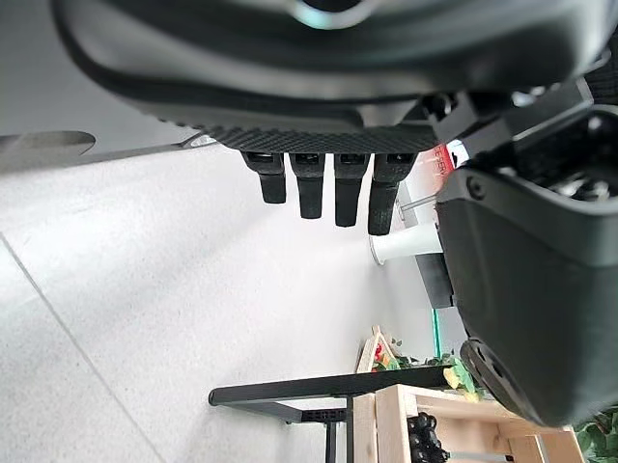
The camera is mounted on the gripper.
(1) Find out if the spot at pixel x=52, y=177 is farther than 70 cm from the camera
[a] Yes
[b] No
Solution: [b] No
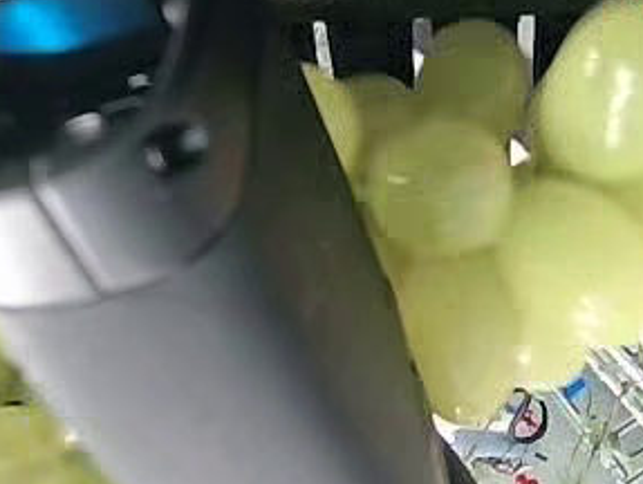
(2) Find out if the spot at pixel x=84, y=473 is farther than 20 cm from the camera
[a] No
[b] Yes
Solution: [a] No
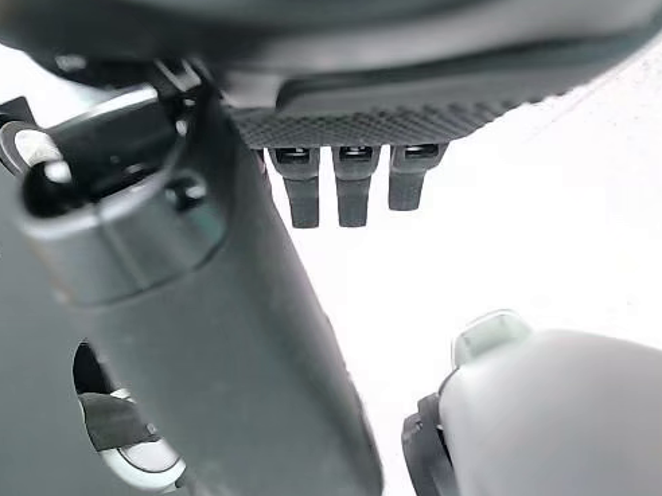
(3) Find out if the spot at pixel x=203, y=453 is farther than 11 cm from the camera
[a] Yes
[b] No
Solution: [b] No
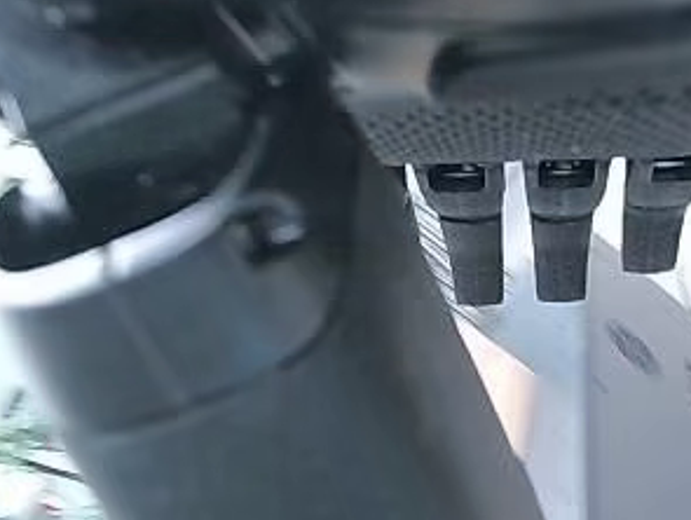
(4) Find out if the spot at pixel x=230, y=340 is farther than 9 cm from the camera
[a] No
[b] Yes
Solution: [a] No
